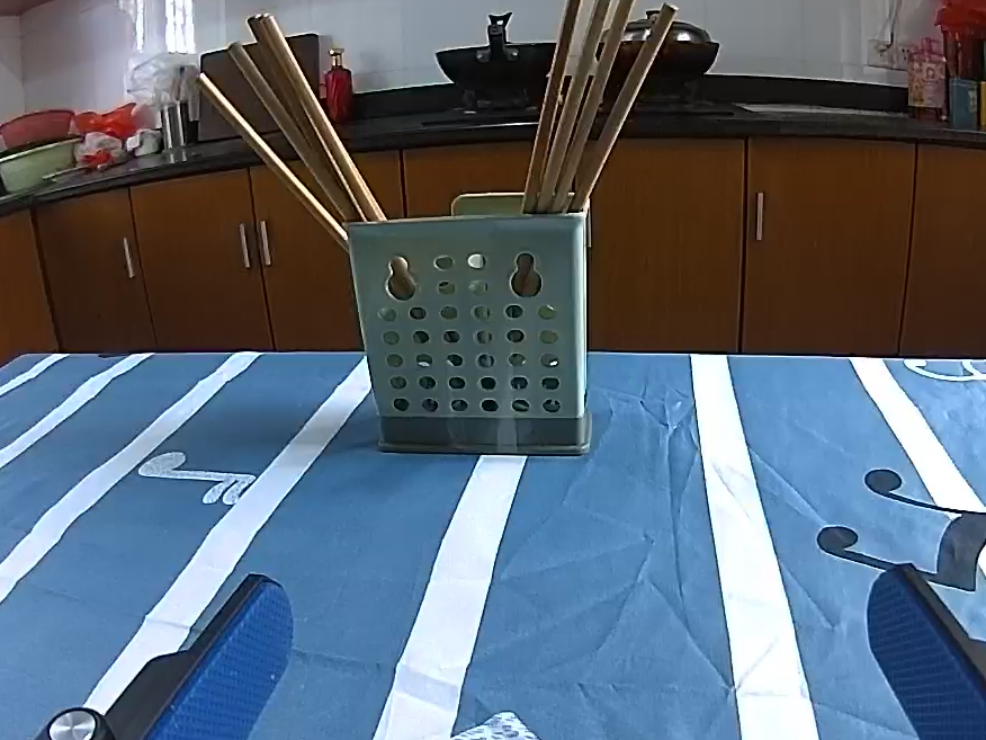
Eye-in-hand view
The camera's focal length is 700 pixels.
From the lens, the chopstick at 529,202 is about 34.2 cm away.
Along the camera's viewing axis, the green perforated utensil holder at 473,303 is 36.6 cm out.
For the green perforated utensil holder at 473,303, the width is 12.6 cm.
